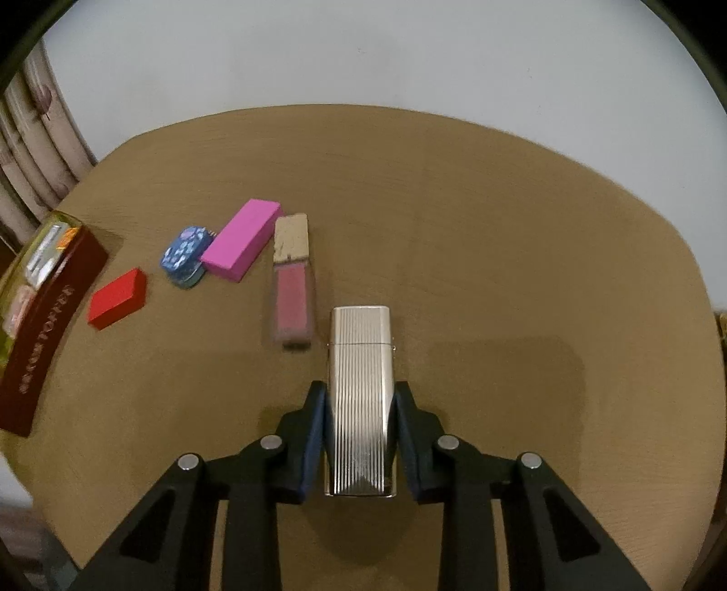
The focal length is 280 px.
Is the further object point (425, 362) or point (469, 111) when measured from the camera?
point (469, 111)

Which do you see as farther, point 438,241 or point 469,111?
point 469,111

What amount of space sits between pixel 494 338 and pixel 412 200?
11.6 cm

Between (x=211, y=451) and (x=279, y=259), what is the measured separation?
0.109m

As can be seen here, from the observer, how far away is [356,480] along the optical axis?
0.092 meters

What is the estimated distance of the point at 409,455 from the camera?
7.9cm

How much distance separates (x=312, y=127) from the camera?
10.47 inches

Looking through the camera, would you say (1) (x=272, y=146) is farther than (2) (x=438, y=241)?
Yes

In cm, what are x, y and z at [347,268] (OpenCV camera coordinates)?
(-0.6, -2.7, 16.7)

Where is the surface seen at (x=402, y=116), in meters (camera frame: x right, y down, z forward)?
(0.052, -0.231, 0.269)

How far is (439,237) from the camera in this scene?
17.5 cm

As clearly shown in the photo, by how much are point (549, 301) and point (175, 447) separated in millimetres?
240

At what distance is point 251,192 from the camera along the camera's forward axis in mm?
212

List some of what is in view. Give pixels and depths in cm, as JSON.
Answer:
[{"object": "ribbed silver case", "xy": [361, 391], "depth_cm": 10.8}, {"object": "small blue patterned tin", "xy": [183, 255], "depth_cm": 15.8}, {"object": "red block", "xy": [118, 298], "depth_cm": 15.5}, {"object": "pale gold cap", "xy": [291, 238], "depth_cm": 14.8}, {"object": "pink block", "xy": [241, 238], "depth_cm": 16.5}, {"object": "round brown tabletop", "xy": [455, 227], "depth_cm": 17.8}]

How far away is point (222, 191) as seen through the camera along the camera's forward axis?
218 mm

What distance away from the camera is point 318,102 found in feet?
1.019

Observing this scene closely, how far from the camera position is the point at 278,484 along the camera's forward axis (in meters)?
0.064

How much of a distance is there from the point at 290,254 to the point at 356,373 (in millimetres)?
72
